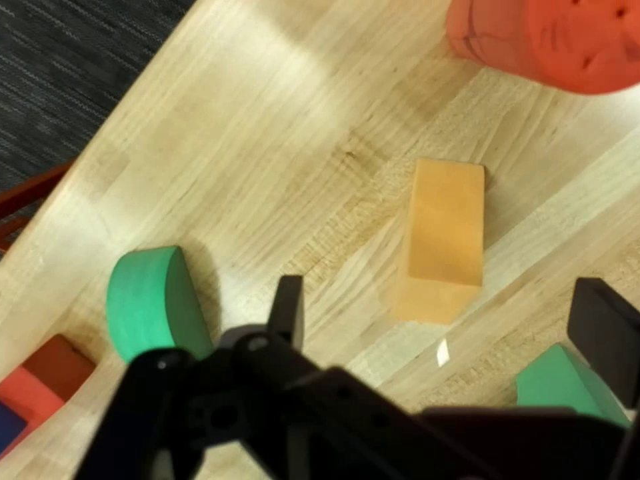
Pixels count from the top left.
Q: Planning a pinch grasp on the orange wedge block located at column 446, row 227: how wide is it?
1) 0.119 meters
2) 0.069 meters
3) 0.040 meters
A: 3) 0.040 meters
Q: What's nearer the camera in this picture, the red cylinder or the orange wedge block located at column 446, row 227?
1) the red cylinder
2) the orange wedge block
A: 1) the red cylinder
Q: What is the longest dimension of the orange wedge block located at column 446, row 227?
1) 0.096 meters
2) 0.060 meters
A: 1) 0.096 meters
